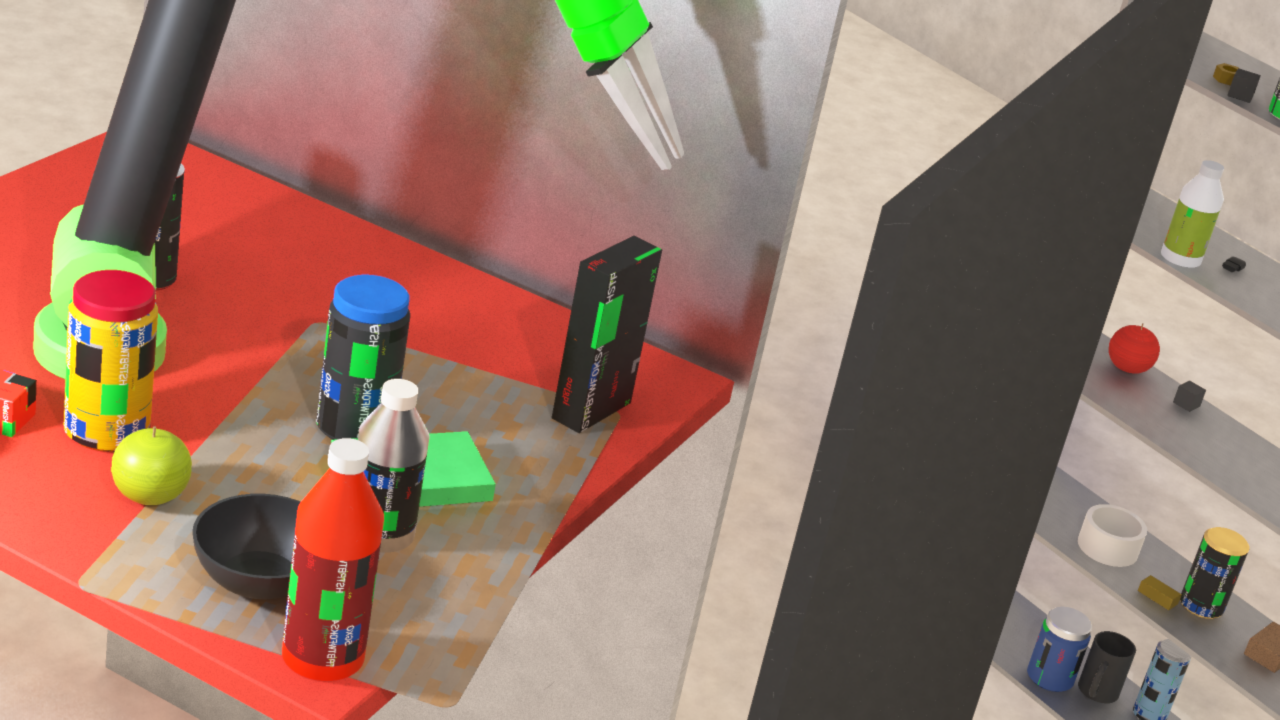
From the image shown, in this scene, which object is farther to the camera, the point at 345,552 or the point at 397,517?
the point at 397,517

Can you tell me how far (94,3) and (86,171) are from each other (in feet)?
8.746

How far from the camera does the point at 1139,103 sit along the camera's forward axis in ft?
5.539

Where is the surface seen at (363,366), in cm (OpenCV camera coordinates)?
(-25.2, 0.6, 190.5)

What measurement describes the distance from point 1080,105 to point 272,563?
0.777 m

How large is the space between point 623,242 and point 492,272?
13.00 inches

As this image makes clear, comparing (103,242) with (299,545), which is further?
(103,242)

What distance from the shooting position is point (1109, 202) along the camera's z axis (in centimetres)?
174.2

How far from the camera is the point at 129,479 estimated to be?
179.0 cm

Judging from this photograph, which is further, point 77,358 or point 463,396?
point 463,396

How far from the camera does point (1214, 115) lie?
4.829 meters

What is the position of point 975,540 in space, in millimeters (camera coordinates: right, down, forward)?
(290, 156, 1805)

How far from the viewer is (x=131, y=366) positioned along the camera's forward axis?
1839mm

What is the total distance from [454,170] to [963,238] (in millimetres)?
1043

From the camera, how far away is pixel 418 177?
2.311m

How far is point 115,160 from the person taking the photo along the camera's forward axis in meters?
1.885

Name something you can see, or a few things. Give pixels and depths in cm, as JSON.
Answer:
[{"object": "bottle", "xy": [396, 461], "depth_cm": 177.7}]

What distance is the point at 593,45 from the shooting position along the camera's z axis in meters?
1.948
